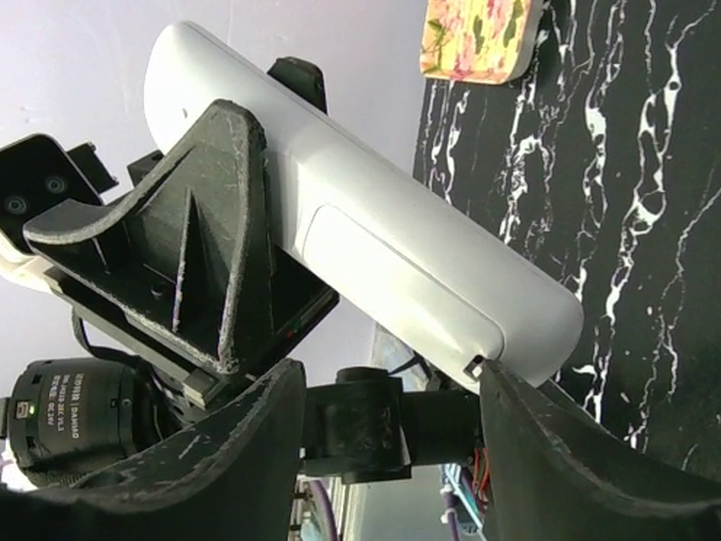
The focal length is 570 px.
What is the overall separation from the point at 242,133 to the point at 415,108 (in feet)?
1.884

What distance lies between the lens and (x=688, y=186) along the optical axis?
11.15 inches

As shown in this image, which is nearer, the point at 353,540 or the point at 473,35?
the point at 473,35

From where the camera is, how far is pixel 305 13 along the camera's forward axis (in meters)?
0.626

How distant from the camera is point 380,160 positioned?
150mm

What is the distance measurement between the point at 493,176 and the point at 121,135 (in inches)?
15.73

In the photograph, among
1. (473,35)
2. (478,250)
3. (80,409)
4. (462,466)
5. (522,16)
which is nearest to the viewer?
(478,250)

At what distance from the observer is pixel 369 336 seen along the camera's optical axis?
0.785m

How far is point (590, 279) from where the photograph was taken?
35.5 centimetres

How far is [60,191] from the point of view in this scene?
251 mm

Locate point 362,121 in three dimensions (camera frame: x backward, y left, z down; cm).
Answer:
(-67.6, -0.4, -17.3)

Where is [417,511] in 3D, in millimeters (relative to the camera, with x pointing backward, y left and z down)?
(-614, -64, 267)

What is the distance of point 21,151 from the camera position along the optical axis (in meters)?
0.243

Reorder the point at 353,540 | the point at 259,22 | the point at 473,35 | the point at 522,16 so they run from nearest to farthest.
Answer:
the point at 522,16, the point at 473,35, the point at 259,22, the point at 353,540

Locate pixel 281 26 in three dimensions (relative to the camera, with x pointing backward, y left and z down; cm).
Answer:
(-62.6, 8.3, -25.9)

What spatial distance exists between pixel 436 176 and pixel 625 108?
0.286 m

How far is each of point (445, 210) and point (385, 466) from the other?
1.023 ft

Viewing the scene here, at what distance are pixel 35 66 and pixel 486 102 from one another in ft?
1.453

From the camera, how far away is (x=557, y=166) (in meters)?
0.396

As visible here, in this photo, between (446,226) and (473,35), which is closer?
(446,226)

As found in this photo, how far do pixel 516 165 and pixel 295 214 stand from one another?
332 mm

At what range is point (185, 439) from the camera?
9.5 centimetres

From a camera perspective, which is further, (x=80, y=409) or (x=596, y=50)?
(x=596, y=50)
